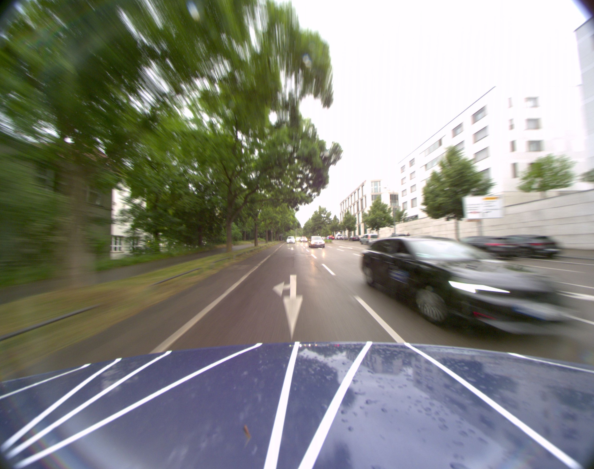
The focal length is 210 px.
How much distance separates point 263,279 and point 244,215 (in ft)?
50.4

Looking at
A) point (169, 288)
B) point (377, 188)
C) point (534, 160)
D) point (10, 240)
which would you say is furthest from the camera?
point (377, 188)

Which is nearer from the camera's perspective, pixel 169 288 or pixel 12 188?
pixel 169 288

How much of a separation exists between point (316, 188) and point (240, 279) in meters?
8.68

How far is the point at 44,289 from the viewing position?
6604 millimetres

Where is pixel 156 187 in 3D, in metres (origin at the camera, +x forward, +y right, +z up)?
(17.19, -11.28, 3.73)

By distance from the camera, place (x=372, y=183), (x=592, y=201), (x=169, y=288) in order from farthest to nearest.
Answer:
(x=372, y=183) > (x=592, y=201) > (x=169, y=288)

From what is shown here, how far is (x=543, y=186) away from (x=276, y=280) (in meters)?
30.8

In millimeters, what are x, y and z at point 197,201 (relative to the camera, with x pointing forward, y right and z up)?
(19517, -9026, 2977)

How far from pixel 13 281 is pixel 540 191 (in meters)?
40.6

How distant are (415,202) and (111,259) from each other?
2019 inches

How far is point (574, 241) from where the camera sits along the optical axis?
1650cm

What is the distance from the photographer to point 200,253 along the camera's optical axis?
19750mm

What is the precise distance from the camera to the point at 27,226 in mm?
7416

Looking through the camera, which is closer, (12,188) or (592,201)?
(12,188)

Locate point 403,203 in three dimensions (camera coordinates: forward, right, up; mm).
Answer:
(51240, 25554, 7502)

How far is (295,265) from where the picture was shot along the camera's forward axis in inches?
465

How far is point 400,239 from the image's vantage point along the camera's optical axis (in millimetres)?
29306

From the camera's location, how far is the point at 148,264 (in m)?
12.5

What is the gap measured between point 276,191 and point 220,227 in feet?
37.2

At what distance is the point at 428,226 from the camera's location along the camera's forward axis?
113 ft

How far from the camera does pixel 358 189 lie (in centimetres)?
7173

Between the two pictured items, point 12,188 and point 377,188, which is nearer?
point 12,188
